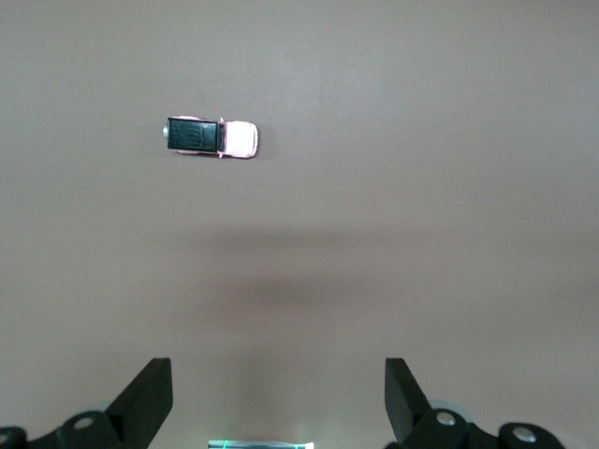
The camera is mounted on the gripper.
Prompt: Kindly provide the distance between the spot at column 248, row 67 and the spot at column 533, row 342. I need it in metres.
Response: 0.650 metres

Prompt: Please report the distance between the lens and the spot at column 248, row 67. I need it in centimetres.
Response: 53.1 centimetres

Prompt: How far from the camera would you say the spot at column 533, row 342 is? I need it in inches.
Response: 24.4 inches

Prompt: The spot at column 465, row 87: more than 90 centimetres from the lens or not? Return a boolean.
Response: False

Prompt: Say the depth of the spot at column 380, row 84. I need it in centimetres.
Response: 53.4 centimetres

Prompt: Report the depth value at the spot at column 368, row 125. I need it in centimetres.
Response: 54.7 centimetres

